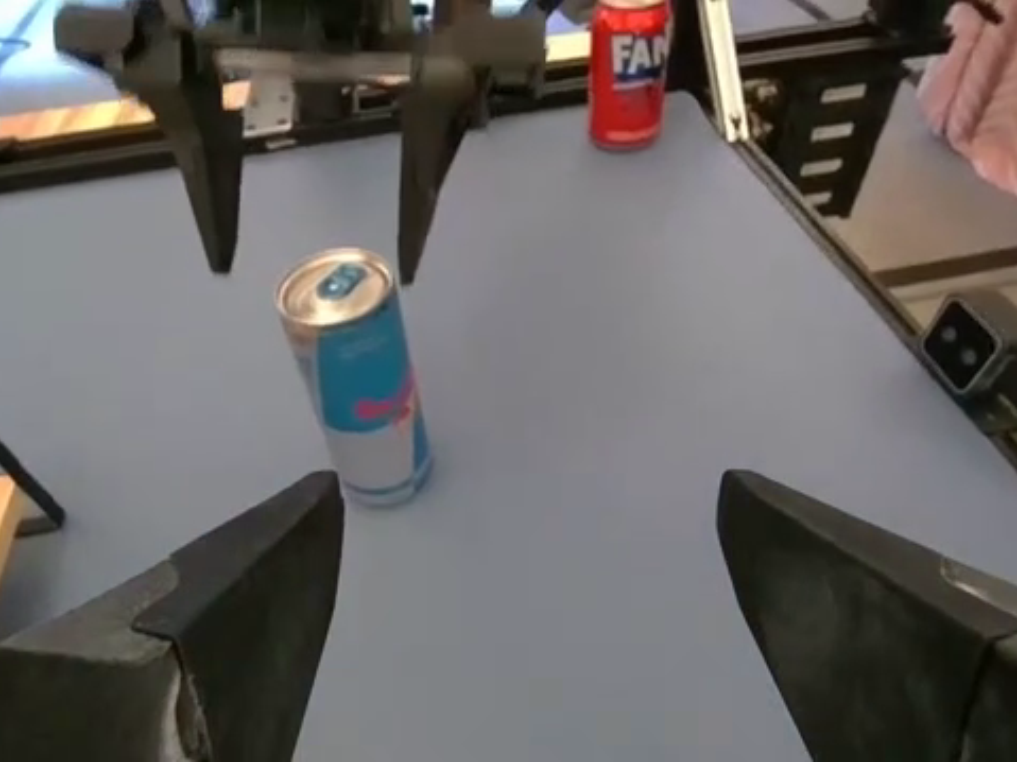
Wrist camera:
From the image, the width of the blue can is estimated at 0.05 m.
